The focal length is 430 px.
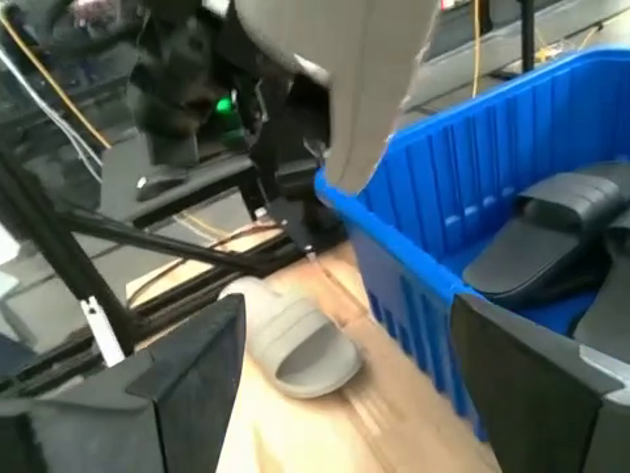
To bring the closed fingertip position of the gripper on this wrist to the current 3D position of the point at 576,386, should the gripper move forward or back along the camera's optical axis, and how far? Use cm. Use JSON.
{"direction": "back", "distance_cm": 4.6}

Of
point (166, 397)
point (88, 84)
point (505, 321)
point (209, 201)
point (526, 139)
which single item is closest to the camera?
point (166, 397)

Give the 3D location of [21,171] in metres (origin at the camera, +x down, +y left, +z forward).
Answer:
(-0.077, 0.348, 0.500)

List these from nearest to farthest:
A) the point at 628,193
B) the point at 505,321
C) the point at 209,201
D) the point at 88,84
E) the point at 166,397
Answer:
the point at 166,397, the point at 505,321, the point at 628,193, the point at 209,201, the point at 88,84

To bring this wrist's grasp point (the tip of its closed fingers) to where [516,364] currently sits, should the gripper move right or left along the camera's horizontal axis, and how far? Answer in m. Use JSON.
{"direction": "right", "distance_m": 0.027}

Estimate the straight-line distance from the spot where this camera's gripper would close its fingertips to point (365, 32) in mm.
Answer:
90

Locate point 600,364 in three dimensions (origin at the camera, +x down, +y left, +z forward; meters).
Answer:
(0.021, -0.046, 0.069)

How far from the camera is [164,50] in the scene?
0.221 m

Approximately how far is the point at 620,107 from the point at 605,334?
337 mm

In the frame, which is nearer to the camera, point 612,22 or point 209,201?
point 209,201

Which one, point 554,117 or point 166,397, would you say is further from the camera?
point 554,117

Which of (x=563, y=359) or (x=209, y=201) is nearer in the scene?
(x=563, y=359)

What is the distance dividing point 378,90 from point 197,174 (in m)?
0.877

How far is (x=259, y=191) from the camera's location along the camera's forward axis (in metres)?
0.983

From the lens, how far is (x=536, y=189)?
1.598ft

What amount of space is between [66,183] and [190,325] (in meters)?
3.855

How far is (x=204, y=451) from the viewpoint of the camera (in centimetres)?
7.7

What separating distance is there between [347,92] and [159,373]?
12.7 cm

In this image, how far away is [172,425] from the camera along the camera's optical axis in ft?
0.207

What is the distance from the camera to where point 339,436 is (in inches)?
17.21

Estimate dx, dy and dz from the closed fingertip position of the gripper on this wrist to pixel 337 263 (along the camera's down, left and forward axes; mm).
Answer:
(24, -26, 569)

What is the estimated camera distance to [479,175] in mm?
558

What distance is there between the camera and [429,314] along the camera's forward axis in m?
0.364

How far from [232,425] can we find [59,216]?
1.101ft

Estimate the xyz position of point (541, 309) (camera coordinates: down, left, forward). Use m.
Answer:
(0.083, -0.257, 0.485)

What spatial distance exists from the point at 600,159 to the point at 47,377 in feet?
2.823

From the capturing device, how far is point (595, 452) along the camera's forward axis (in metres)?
0.060
